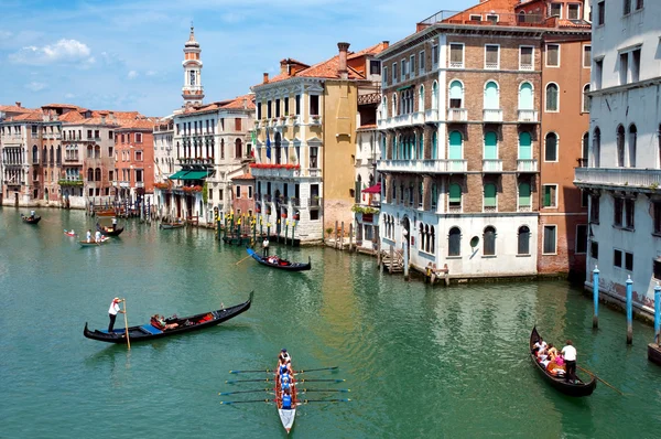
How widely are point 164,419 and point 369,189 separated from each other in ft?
78.1

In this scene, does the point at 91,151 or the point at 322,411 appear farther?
the point at 91,151

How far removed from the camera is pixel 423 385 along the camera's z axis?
19.3 metres

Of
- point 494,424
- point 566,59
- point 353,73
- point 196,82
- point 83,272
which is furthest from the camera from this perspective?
point 196,82

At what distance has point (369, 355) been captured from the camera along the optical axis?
21906 millimetres

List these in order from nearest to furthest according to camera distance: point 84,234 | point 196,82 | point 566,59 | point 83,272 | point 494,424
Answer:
point 494,424, point 566,59, point 83,272, point 84,234, point 196,82

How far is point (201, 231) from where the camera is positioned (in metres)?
56.9

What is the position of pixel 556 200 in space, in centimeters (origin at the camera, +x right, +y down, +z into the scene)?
(941, -80, 3148)

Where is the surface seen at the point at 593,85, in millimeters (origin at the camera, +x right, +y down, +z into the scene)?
(9253, -4714, 26688)

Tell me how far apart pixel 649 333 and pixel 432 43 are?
14.4 m

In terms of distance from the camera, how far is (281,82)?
45531 mm

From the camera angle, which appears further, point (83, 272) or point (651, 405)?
point (83, 272)

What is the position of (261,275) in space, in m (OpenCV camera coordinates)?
(-3.23, 2.61, 35.50)

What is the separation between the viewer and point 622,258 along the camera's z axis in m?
25.1

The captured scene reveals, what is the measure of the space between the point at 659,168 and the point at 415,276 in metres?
12.8

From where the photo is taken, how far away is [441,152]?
30250 mm

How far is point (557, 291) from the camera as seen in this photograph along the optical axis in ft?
96.3

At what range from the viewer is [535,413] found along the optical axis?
1734cm

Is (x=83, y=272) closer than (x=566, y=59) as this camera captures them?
No

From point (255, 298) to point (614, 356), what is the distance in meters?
14.1

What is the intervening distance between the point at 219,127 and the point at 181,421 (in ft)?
135

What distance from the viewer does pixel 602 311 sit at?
25.6m

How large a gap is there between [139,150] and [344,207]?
37462 millimetres
